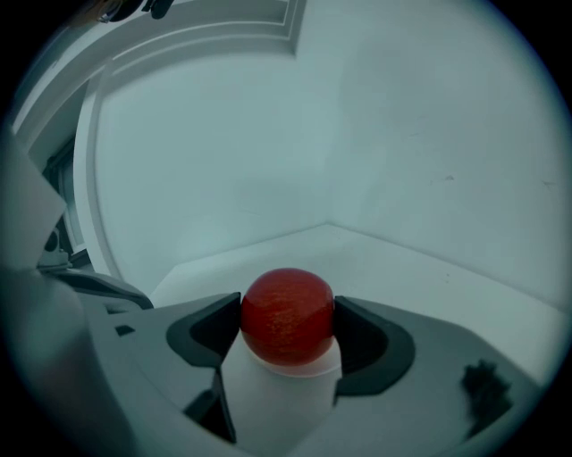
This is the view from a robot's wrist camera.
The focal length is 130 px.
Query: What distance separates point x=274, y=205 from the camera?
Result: 50.2 centimetres
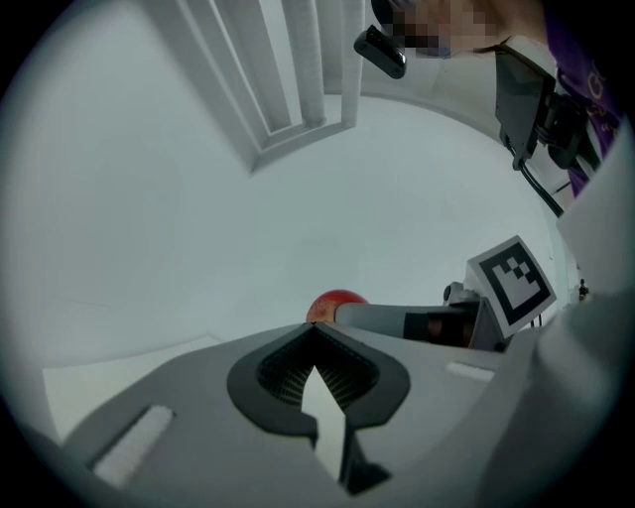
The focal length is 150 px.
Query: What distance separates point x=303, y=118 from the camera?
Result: 72.0 centimetres
